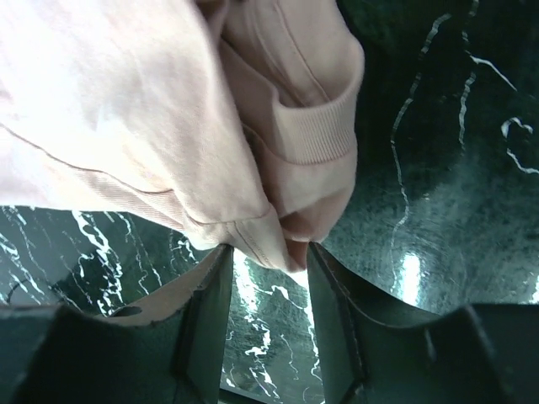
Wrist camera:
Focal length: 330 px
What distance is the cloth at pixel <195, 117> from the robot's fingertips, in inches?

2.5 in.

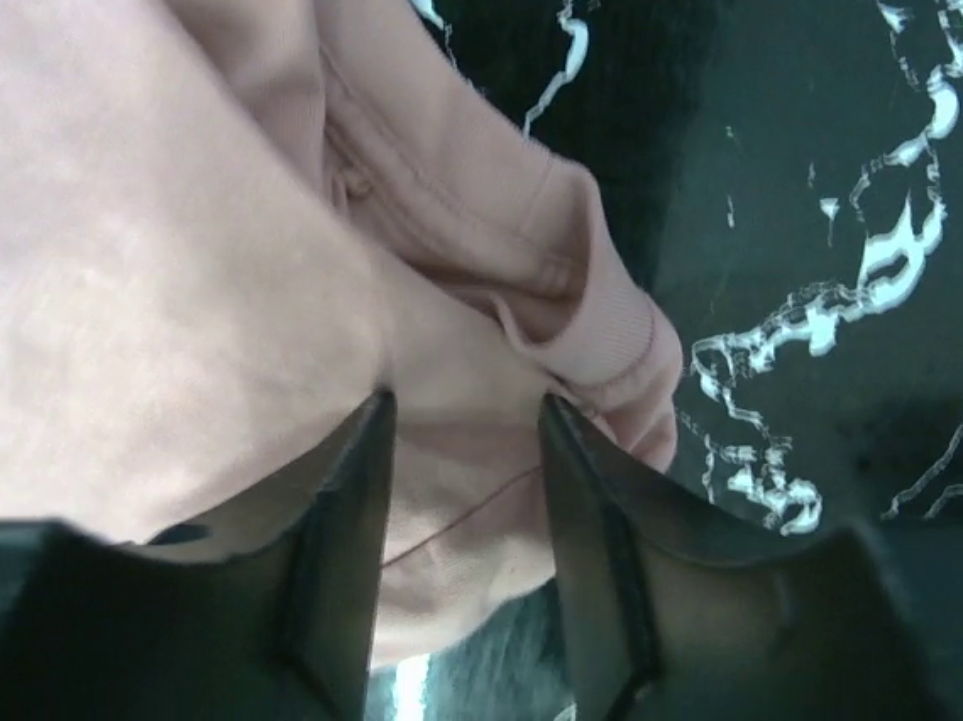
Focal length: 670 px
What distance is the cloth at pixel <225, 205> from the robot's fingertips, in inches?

2.6 in.

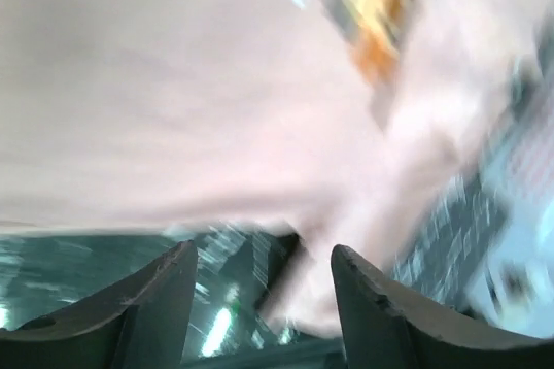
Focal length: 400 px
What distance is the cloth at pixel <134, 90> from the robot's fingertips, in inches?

4.9 in.

